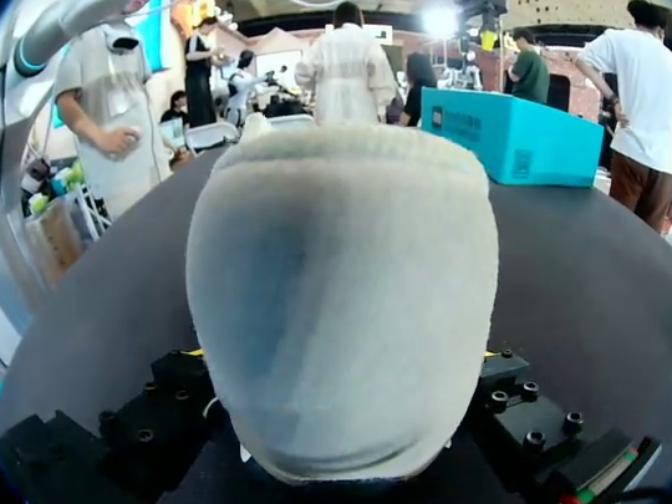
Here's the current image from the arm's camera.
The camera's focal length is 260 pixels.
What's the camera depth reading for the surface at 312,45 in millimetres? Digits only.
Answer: 1209
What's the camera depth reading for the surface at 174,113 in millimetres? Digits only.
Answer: 2556
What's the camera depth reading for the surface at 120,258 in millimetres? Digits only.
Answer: 237
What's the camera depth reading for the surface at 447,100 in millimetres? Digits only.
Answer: 447
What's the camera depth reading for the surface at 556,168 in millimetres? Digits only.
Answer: 320
